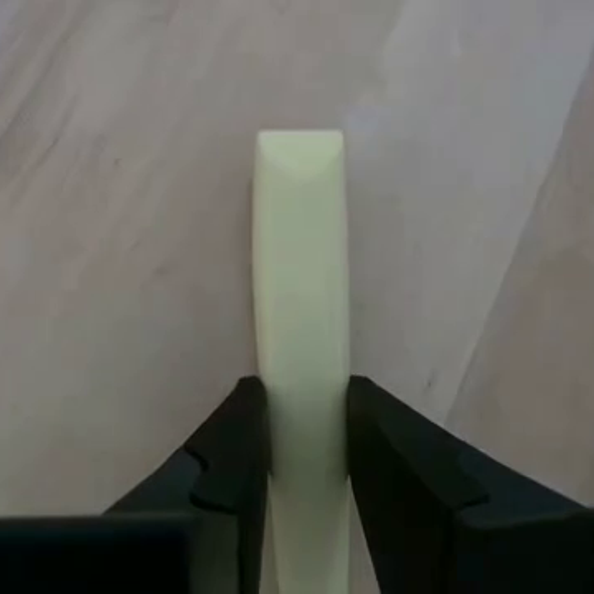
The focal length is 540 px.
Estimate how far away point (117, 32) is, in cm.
11.9
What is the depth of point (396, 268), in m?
0.114
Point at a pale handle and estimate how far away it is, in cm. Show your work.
Location: (299, 248)
Edges: (258, 362), (349, 361)
Span in pixels = sqrt((349 - 258)^2 + (362 - 361)^2) = 91 px
Physical span ≈ 1.7 cm
Depth = focal length * physical span / span in pixels = 540 * 1.7 / 91 = 10.1 cm
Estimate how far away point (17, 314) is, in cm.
10.8
